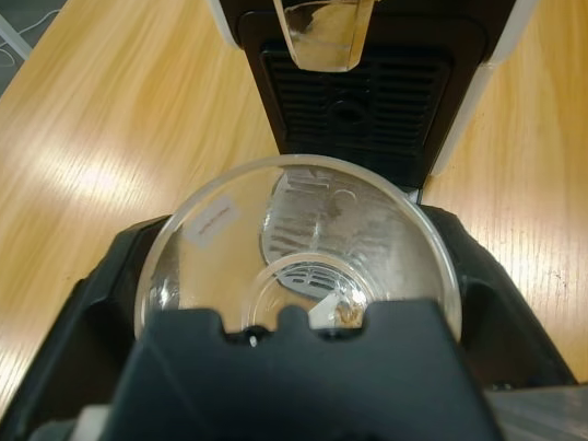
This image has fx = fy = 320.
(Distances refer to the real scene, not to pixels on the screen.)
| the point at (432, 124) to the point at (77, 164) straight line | 27.7 cm |
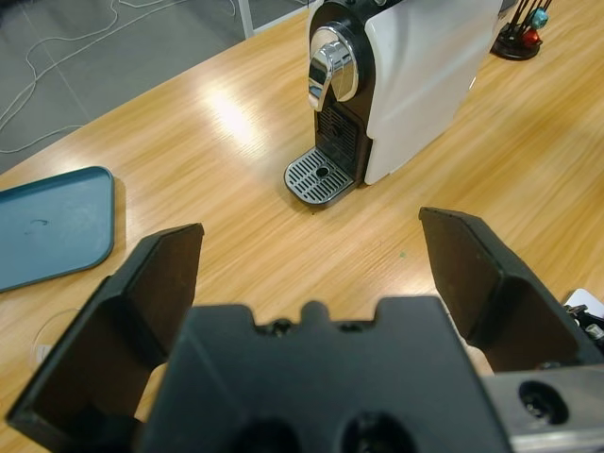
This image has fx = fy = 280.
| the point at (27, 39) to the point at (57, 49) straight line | 39.4 cm |
